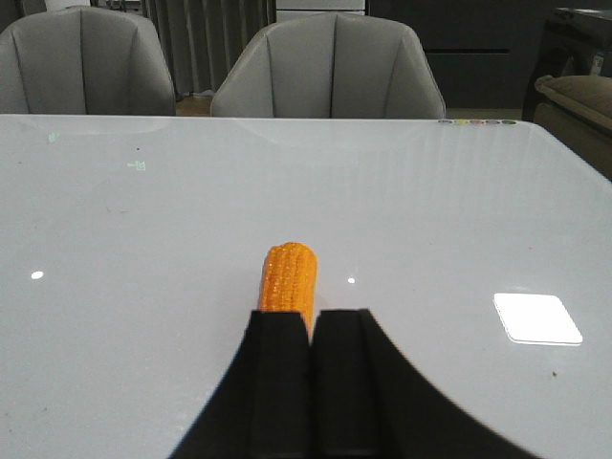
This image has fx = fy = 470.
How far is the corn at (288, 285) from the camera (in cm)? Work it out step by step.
Actual size: about 4.2 cm
Edges: (261, 282), (314, 288)
Apparent size = sqrt((314 - 261)^2 + (288 - 282)^2) = 53 px
Depth = focal length * actual size / apparent size = 470 * 4.2 / 53 = 37.2 cm
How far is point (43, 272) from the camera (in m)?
0.444
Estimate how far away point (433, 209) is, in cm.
55.4
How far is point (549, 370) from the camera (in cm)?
33.7
